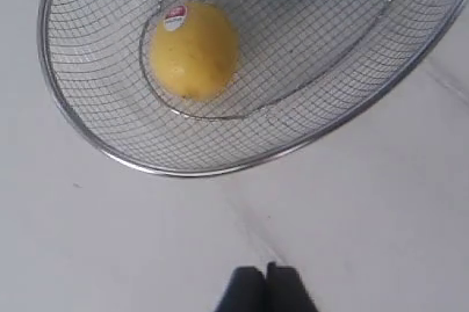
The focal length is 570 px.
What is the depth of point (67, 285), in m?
0.401
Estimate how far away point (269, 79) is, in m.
0.418
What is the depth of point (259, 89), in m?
0.418
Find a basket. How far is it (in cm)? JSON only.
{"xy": [98, 142], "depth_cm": 36.7}
